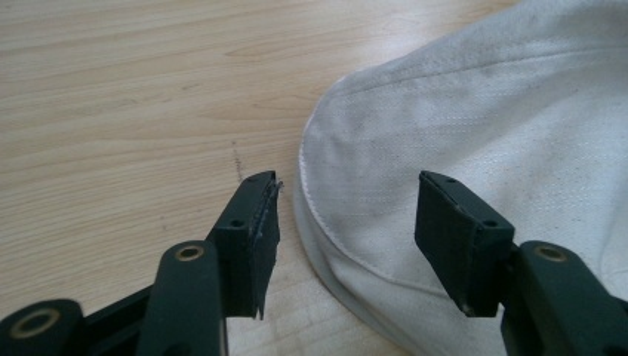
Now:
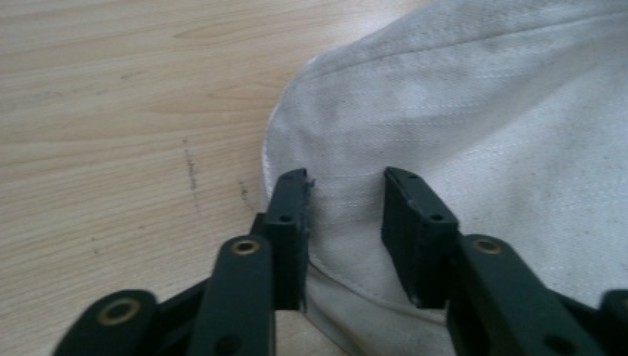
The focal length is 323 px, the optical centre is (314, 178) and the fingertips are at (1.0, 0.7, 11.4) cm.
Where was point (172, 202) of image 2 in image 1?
[223, 192]
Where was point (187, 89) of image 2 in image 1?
[235, 100]
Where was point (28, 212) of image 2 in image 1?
[113, 194]
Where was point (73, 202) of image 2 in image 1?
[146, 188]
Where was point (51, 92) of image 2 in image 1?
[127, 100]
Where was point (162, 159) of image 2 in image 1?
[215, 157]
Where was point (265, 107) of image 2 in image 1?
[300, 116]
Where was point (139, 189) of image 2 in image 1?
[197, 180]
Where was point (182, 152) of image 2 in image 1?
[232, 151]
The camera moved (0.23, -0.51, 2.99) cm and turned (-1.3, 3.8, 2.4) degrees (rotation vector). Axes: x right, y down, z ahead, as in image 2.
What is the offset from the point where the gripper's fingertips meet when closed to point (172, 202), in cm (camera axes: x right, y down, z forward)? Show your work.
Match in image 1: (223, 192)
Lens distortion: small
Without the rotation = (223, 192) rotated by (1.3, -3.8, -2.4) degrees = (200, 189)
Parallax in x = 200 − 172 = 28 px
Pixels from centre = 200 − 314 = -114 px
Depth = (focal length × move right − pixels from centre × move ahead) / parallax = (323 × 0.23 − (-114) × 2.99) / 28 = (74.29 − (-340.86)) / 28 = 415.15 / 28 = 14.8 cm
Right of the camera = (x − centre x) × depth / focal length = (172 − 314) × 14.8 / 323 = -6.5 cm
Down from the camera = (y − centre y) × depth / focal length = (202 − 178) × 14.8 / 323 = 1.1 cm
From the fingertips = (right, down, depth) − fingertips = (-6.5, 1.1, 14.8) − (1.0, 0.7, 11.4) = (-7.5, 0.4, 3.4) cm
Between the fingers? no
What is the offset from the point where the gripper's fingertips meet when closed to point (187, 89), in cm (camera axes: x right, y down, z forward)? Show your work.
Match in image 1: (235, 100)
Lens distortion: small
Without the rotation = (235, 100) rotated by (1.3, -3.8, -2.4) degrees = (208, 95)
Parallax in x = 208 − 187 = 21 px
Pixels from centre = 208 − 314 = -106 px
Depth = (focal length × move right − pixels from centre × move ahead) / parallax = (323 × 0.23 − (-106) × 2.99) / 21 = (74.29 − (-316.94)) / 21 = 391.23 / 21 = 18.6 cm
Right of the camera = (x − centre x) × depth / focal length = (187 − 314) × 18.6 / 323 = -7.3 cm
Down from the camera = (y − centre y) × depth / focal length = (89 − 178) × 18.6 / 323 = -5.1 cm
From the fingertips = (right, down, depth) − fingertips = (-7.3, -5.1, 18.6) − (1.0, 0.7, 11.4) = (-8.3, -5.8, 7.2) cm
Between the fingers? no
